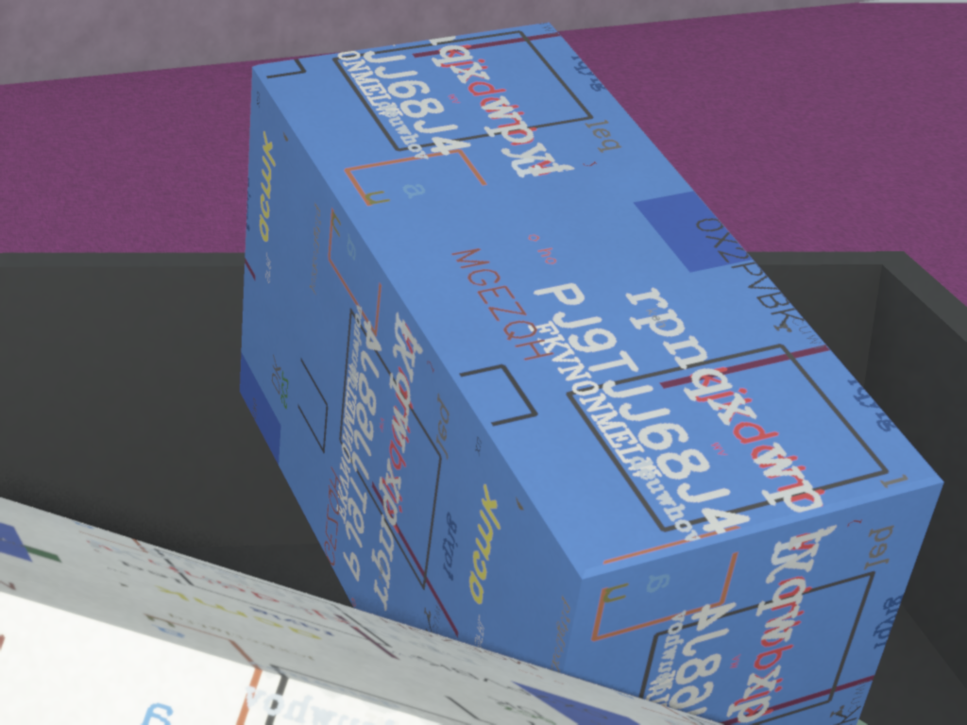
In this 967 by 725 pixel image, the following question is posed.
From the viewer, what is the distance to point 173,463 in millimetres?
468

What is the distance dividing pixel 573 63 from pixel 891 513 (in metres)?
0.112

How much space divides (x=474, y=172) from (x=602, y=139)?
0.082 feet

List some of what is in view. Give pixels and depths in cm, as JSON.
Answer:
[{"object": "box", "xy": [560, 389], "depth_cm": 28.3}]

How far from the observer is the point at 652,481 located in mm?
270

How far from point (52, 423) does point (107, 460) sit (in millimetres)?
16

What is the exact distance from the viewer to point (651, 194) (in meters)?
0.322

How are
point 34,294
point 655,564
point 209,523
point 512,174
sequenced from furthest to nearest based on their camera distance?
1. point 209,523
2. point 34,294
3. point 512,174
4. point 655,564

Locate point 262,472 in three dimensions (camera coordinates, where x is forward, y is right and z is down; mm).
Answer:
(473, -53, 26)

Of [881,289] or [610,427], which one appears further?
[881,289]

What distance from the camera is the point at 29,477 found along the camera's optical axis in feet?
1.517

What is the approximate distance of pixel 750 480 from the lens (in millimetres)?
273

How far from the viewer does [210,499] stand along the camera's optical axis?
473 mm

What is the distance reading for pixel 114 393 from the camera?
458mm

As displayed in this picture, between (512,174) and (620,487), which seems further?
(512,174)

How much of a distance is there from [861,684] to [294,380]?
11.4cm

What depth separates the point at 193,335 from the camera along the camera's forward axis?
0.457 m

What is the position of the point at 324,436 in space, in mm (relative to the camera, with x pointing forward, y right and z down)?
(344, -28, 13)
